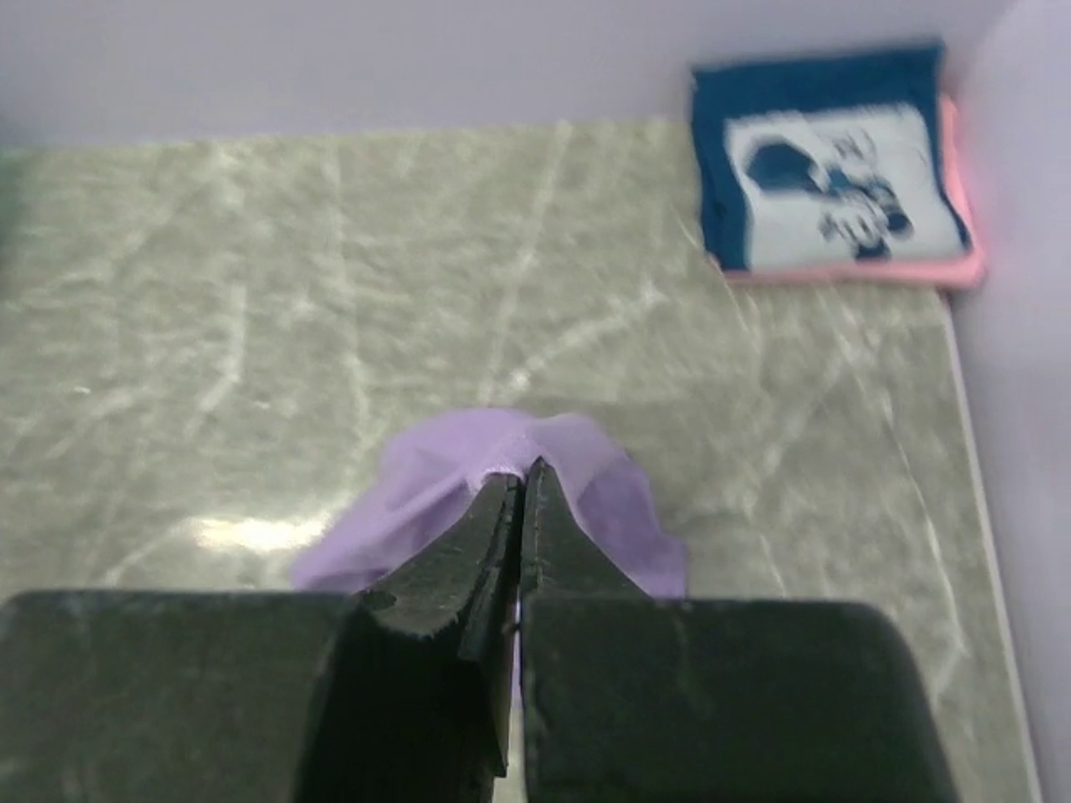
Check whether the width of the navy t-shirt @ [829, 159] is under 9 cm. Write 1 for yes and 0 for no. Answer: 0
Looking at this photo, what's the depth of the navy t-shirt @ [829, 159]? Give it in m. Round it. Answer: It's 0.56 m away.
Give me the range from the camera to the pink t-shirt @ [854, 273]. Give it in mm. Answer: It's roughly 562 mm from the lens.
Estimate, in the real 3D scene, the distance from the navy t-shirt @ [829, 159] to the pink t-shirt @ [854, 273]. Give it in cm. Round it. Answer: Roughly 10 cm in a straight line.
